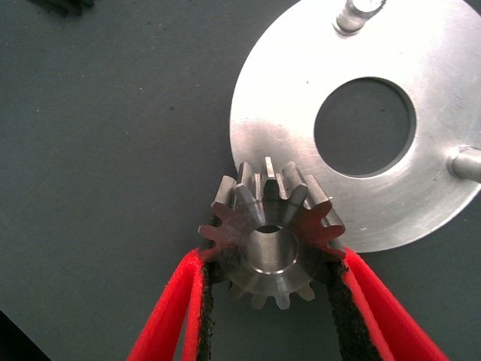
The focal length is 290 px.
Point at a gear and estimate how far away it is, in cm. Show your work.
Position in the image: (261, 202)
Edges: (223, 272), (325, 194)
Apparent size = sqrt((325 - 223)^2 + (272 - 194)^2) = 128 px
True size ≈ 3.6 cm
Depth = focal length * true size / apparent size = 290 * 3.6 / 128 = 8.2 cm
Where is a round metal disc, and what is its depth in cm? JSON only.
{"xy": [419, 47], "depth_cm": 13.2}
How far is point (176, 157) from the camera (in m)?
0.160
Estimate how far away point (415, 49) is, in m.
0.132
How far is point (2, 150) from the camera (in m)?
0.169
